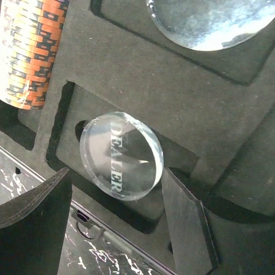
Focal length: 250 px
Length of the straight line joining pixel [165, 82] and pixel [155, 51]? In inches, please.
0.6 inches
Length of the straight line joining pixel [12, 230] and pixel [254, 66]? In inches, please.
4.7 inches
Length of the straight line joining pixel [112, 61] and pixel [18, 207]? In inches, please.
3.4 inches
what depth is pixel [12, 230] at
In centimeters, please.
6.4 centimeters
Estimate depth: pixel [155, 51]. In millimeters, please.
124 millimeters
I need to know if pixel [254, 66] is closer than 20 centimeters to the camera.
yes
